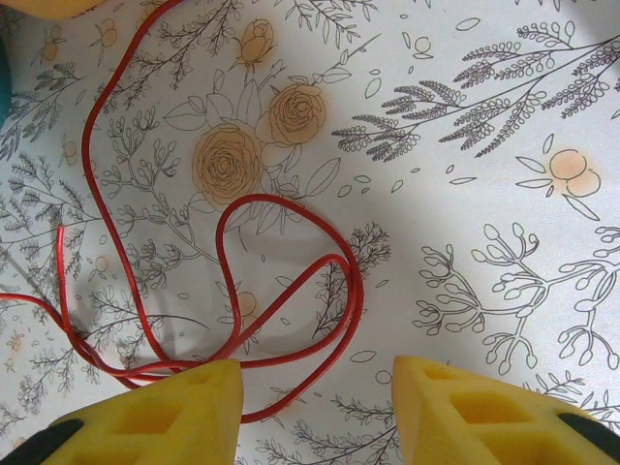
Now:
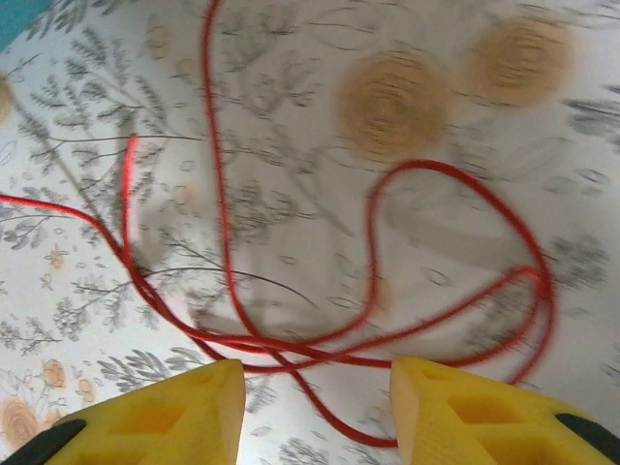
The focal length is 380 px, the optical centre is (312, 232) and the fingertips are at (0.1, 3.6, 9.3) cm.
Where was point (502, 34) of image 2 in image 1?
[282, 98]
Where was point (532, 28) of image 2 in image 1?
[298, 90]
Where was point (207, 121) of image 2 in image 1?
[111, 202]
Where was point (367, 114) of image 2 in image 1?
[213, 172]
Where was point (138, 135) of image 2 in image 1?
[65, 224]
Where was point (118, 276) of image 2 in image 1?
[65, 344]
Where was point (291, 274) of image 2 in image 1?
[187, 307]
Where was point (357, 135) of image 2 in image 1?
[210, 188]
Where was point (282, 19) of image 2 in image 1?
[147, 119]
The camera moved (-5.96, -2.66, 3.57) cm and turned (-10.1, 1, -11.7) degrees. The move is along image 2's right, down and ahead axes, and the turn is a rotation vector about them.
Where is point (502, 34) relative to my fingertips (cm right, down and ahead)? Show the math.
In image 1: (282, 98)
Lens distortion: small
Corrected for the turn = (282, 98) rotated by (10.1, -1, 11.7) degrees = (310, 13)
Parallax in x = 310 - 502 = -192 px
Pixels from centre = 310 - 312 = -2 px
Depth = (focal length * move right - pixels from centre * move ahead) / parallax = (380 * (-5.96) - (-2) * 3.57) / (-192) = (-2264.8 - (-7.14)) / (-192) = -2257.66 / (-192) = 11.8 cm
Right of the camera = (x - centre x) * depth / focal length = (502 - 312) * 11.8 / 380 = 5.9 cm
Down from the camera = (y - centre y) * depth / focal length = (34 - 232) * 11.8 / 380 = -6.1 cm
Offset = (right, down, depth) - fingertips = (5.9, -6.1, 11.8) - (0.1, 3.6, 9.3) = (5.8, -9.7, 2.5) cm
Is that point where the fingertips would close? no
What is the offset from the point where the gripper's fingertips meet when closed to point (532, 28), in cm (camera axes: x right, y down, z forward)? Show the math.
In image 1: (298, 90)
Lens distortion: small
Corrected for the turn = (298, 90) rotated by (10.1, -1, 11.7) degrees = (329, 7)
Parallax in x = 329 - 532 = -203 px
Pixels from centre = 329 - 312 = 17 px
Depth = (focal length * move right - pixels from centre * move ahead) / parallax = (380 * (-5.96) - 17 * 3.57) / (-203) = (-2264.8 - 60.69) / (-203) = -2325.49 / (-203) = 11.5 cm
Right of the camera = (x - centre x) * depth / focal length = (532 - 312) * 11.5 / 380 = 6.7 cm
Down from the camera = (y - centre y) * depth / focal length = (28 - 232) * 11.5 / 380 = -6.2 cm
Offset = (right, down, depth) - fingertips = (6.7, -6.2, 11.5) - (0.1, 3.6, 9.3) = (6.6, -9.8, 2.2) cm
Is that point where the fingertips would close? no
